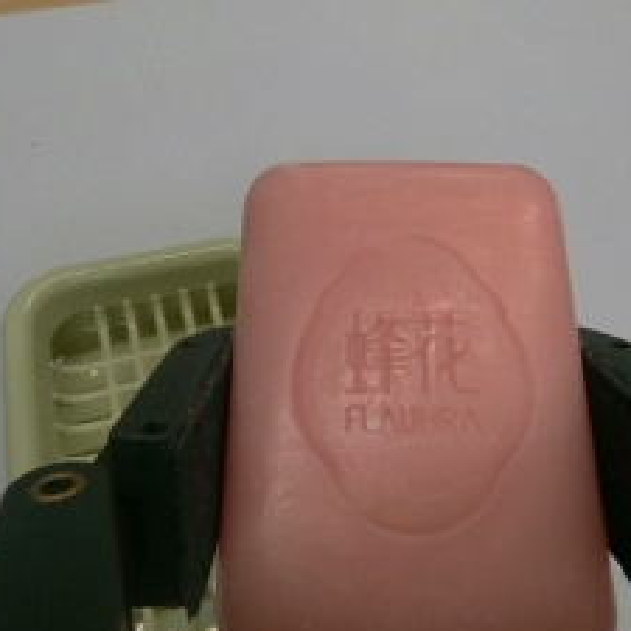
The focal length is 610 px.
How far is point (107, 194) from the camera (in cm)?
23.7
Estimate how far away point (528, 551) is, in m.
0.072
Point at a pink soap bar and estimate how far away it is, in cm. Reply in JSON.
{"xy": [413, 548], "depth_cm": 7.0}
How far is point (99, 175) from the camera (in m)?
0.242
